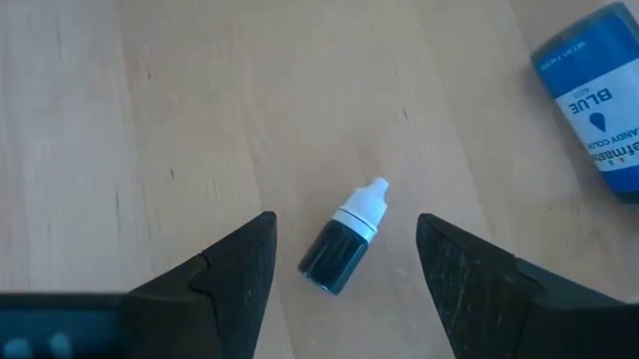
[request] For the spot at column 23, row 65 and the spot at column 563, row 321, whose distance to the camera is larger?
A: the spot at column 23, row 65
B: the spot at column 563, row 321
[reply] A
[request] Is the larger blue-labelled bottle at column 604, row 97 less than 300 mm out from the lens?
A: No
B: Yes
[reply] B
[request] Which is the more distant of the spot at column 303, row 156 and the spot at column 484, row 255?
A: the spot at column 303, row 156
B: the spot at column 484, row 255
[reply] A
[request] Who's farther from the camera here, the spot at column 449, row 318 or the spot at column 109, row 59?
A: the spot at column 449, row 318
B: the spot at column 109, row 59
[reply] B
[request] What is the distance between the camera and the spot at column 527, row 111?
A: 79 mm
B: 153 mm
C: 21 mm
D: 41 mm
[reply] B
